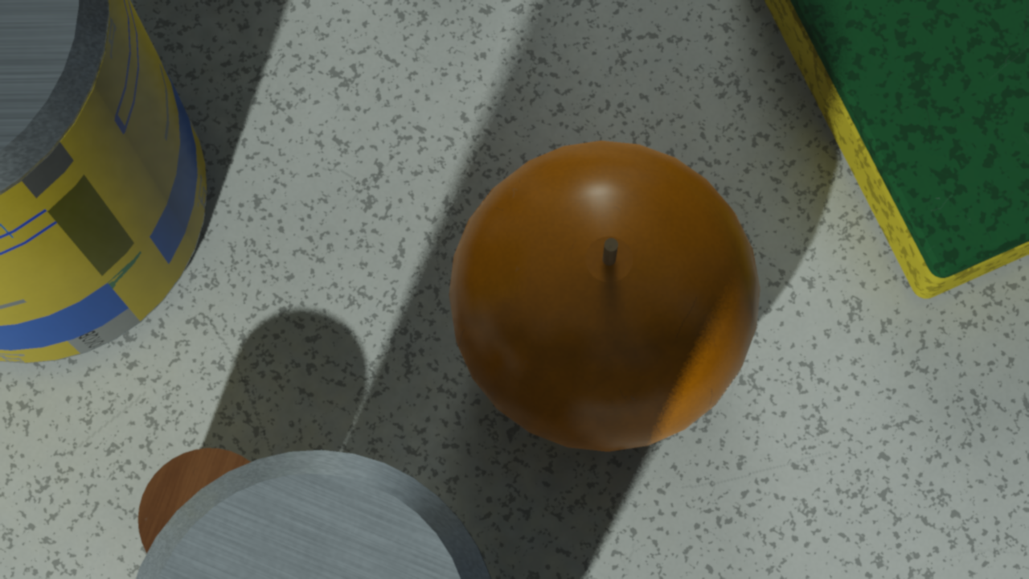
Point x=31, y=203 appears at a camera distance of 0.331 meters.
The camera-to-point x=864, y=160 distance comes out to 0.416 meters.
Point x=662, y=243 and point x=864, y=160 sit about 0.068 meters from each other.
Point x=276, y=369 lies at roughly 0.421 meters from the camera.
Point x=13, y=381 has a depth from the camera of 0.421 meters.
